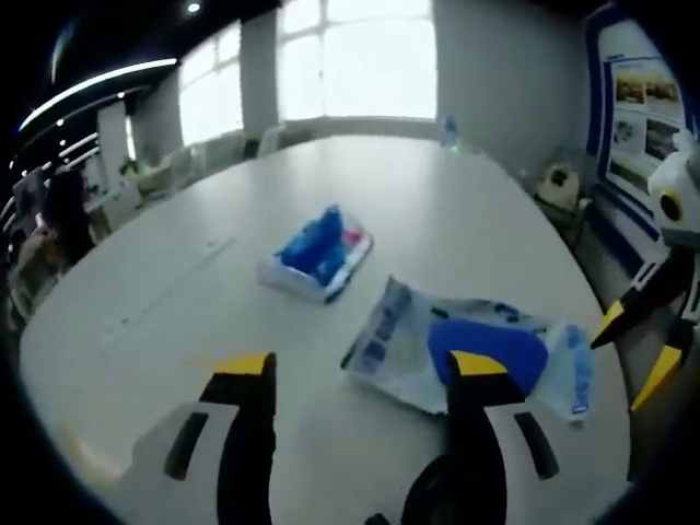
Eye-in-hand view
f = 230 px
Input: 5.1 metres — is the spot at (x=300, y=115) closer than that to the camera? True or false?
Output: true
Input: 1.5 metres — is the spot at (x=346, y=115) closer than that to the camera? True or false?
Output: false
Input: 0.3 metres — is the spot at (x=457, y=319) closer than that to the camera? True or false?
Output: true
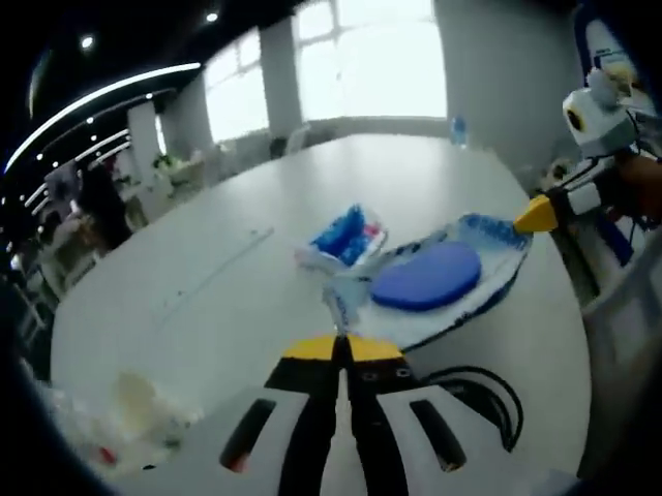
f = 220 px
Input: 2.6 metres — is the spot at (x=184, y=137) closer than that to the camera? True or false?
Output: false
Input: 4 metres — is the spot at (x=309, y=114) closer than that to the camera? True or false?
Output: true
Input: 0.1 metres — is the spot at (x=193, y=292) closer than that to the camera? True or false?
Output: false
